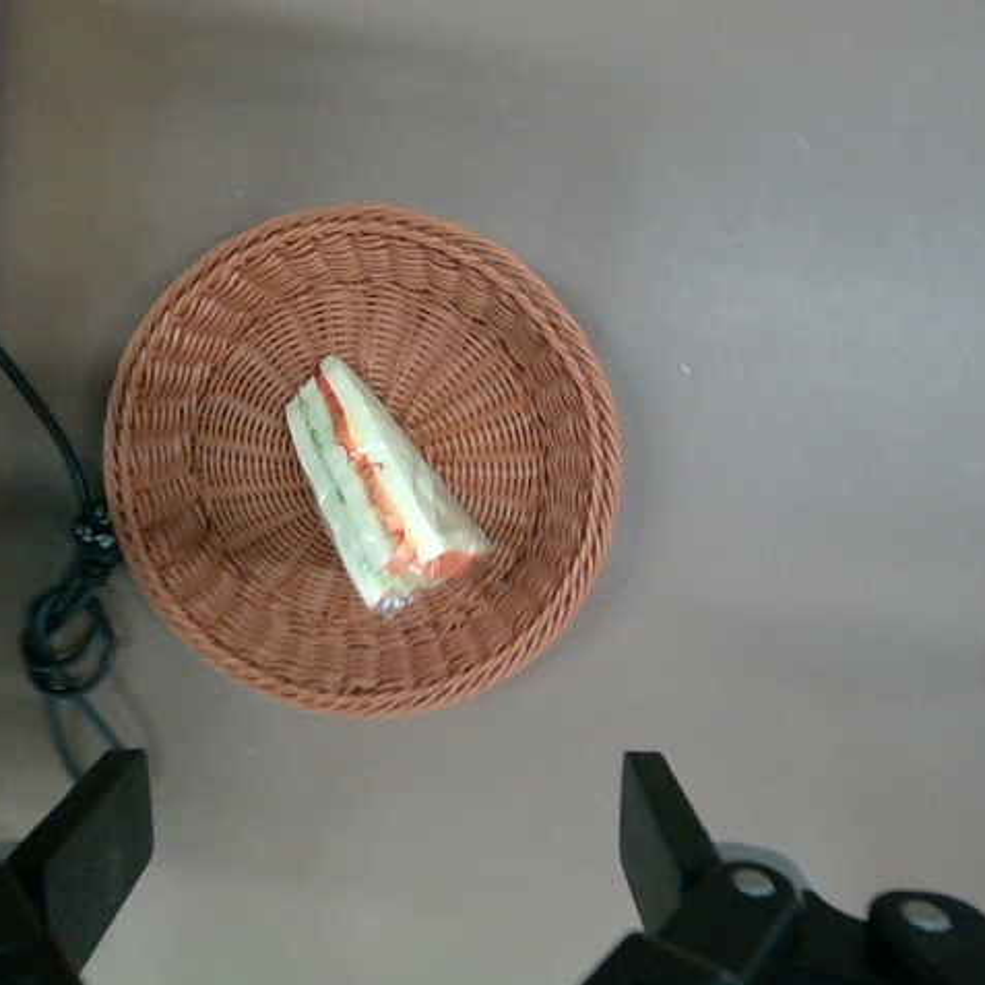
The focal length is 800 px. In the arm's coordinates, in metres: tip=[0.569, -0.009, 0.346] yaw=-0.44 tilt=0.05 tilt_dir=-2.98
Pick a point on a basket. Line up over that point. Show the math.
Basket: pixel (457, 335)
Where the gripper would land: (449, 498)
Gap right in the picture ≈ 0.004 m
Gap up in the picture ≈ 0.089 m
Picture right, in the arm's axes = (cos(yaw), sin(yaw)) = (cos(-0.44), sin(-0.44)) = (0.905, -0.426)
Picture up, in the arm's axes = (-sin(yaw), cos(yaw)) = (0.426, 0.905)
Move = gap right × picture right + gap up × picture up = 0.004 × (0.905, -0.426) + 0.089 × (0.426, 0.905) = (0.042, 0.079) m
Target = tip + move = (0.569, -0.009) + (0.042, 0.079) = (0.611, 0.070) m
Length of the move = √(0.042² + 0.079²) = 0.089 m
Lined up before moving (within 0.02 m)? 0.089 ≥ 0.02, so no
